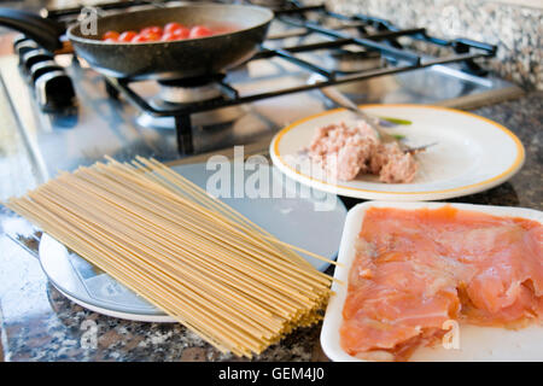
Am I right that the dry spaghetti bundle is closer to the camera than the white ceramic dish at (439, 165), or not? (yes/no)
Answer:
yes
I'd like the distance from the camera to the spot at pixel (214, 191). (in cm)
Answer:
Its depth is about 66.3 centimeters.
Distance of the spot at pixel (159, 228) from the lens (cm)?
Answer:
About 58.7 centimeters.
For this image, determine the depth of the spot at pixel (122, 247). (in cm)
Answer:
It's about 57.2 centimeters away.
Measure how far the dry spaghetti bundle at (182, 251) and the white ceramic dish at (439, 165) are from each other. (in cm)
Answer:
About 26.1 centimeters apart.
Please compute the straight-line distance between the spot at pixel (477, 262) and the spot at pixel (159, 228). (in cm)
Answer:
Close to 23.5 centimeters.
